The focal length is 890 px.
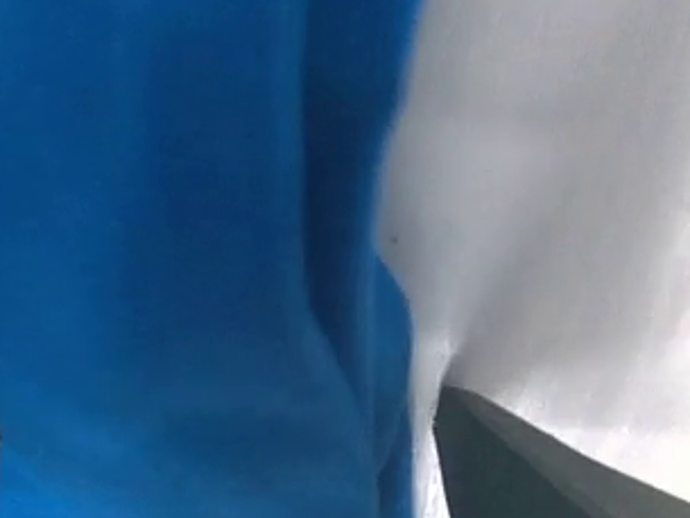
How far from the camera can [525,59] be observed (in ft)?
0.392

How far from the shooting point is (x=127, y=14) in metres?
0.107

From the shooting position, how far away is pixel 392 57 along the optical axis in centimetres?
11.4

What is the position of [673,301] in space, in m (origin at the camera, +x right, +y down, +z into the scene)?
(0.046, 0.006, 0.133)

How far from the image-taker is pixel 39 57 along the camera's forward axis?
110mm

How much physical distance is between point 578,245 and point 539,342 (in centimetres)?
1.8

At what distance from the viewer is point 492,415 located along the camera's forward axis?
0.438 feet

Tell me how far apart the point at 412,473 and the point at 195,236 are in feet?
0.203

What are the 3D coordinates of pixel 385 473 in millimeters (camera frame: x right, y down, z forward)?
(6, 36, 147)

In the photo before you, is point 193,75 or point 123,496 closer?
point 193,75

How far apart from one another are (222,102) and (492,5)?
3.6cm

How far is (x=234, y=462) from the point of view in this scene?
0.439 feet

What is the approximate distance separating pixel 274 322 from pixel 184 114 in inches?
1.25

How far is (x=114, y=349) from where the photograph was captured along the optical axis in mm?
126

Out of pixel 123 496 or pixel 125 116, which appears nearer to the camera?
pixel 125 116

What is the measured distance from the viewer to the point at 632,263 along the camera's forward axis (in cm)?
13.1

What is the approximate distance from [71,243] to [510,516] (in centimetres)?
6.9

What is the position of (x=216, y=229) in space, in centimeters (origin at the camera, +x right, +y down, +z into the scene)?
(-1.8, -0.4, 11.9)

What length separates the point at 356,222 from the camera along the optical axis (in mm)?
121

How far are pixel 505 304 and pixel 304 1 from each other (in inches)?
2.22
